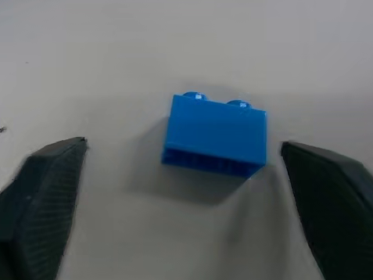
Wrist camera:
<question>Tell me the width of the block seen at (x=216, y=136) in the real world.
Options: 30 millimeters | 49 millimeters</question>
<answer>30 millimeters</answer>
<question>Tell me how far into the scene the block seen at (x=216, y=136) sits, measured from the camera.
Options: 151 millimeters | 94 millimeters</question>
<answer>94 millimeters</answer>
